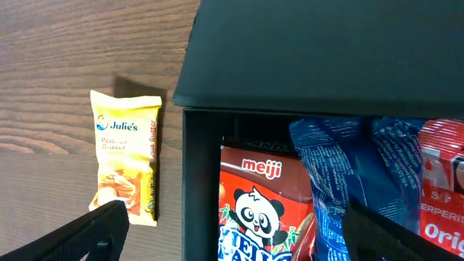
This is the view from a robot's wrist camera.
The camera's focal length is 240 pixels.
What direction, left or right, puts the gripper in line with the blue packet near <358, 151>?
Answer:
right
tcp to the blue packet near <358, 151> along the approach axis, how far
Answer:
12 millimetres
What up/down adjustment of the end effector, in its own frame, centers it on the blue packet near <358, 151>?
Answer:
22 millimetres up
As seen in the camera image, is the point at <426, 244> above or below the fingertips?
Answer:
below
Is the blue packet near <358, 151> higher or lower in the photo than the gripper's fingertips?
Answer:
higher
